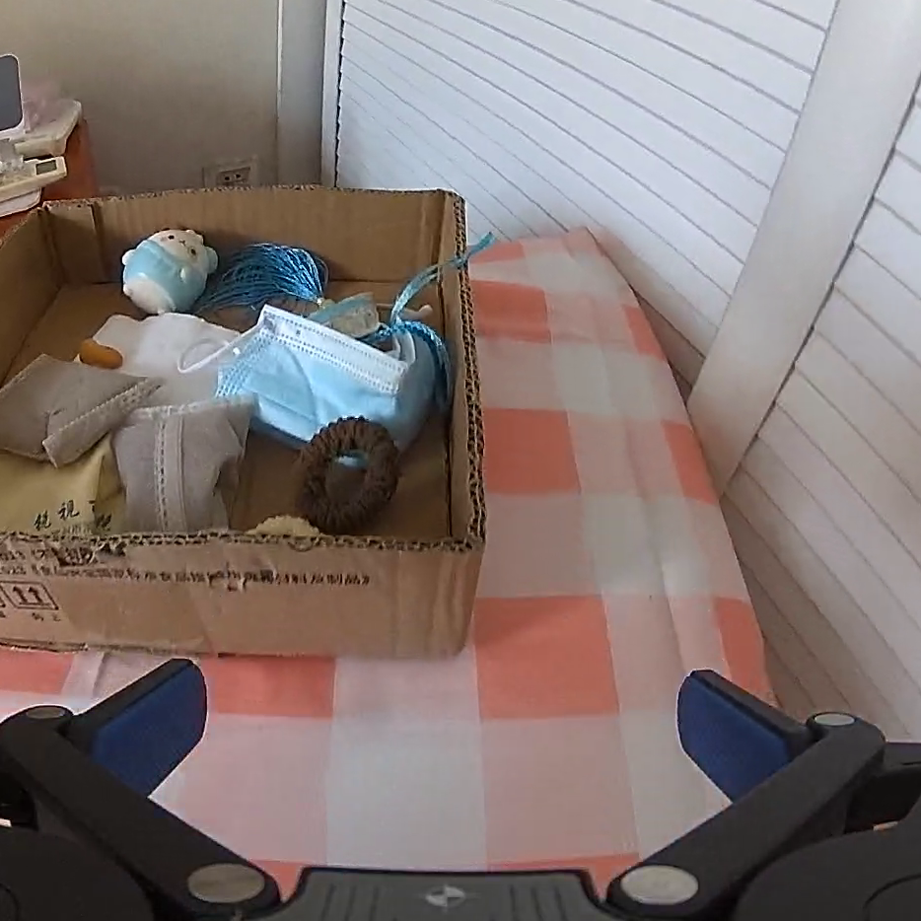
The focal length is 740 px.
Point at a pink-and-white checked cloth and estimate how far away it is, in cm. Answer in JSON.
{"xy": [569, 466], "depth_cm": 35.9}
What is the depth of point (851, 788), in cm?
7.2
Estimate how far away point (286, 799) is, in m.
0.250
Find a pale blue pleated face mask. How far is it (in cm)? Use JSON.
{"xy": [327, 378], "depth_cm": 31.4}
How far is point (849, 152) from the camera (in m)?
0.259
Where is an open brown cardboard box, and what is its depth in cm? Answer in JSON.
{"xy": [234, 590], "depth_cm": 23.8}
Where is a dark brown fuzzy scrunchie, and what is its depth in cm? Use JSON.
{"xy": [349, 473], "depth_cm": 29.8}
